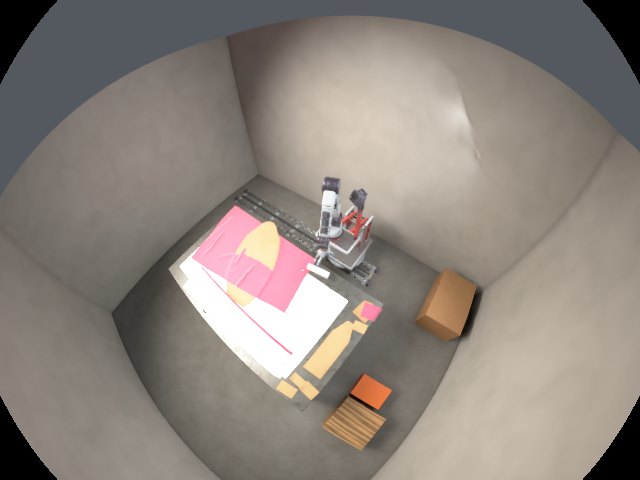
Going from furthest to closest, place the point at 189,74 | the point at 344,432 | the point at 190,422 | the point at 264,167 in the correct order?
the point at 264,167 > the point at 189,74 > the point at 190,422 > the point at 344,432

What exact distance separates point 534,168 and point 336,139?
2.00 m

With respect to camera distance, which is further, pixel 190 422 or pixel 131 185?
pixel 131 185

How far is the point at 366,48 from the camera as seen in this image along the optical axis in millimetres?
1244

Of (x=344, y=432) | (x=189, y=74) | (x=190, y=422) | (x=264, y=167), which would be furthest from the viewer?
(x=264, y=167)

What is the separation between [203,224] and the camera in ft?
10.52

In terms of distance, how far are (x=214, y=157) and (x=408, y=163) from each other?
276.3cm

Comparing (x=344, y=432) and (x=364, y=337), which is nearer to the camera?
(x=344, y=432)

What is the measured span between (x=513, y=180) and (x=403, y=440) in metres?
2.71

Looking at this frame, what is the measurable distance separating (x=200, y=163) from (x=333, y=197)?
2.52m

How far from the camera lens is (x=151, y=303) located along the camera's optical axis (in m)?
2.39

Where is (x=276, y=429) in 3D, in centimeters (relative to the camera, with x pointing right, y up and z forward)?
(-45.2, -196.9, 157.9)

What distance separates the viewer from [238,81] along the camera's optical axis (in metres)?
2.35

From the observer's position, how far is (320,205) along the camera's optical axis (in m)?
3.33

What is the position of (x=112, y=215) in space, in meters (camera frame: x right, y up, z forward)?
(-2.723, 0.322, 1.860)

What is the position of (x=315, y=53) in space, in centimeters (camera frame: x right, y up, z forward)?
(-4.3, 179.8, 151.7)

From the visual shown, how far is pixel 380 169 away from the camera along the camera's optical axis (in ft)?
7.01

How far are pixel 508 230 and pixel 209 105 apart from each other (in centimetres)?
390.4

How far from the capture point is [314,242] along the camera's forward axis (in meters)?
2.89

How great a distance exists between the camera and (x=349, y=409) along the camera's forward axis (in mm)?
1552

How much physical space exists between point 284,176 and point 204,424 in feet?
12.21

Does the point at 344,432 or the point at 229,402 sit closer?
the point at 344,432

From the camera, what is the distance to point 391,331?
2.18 m
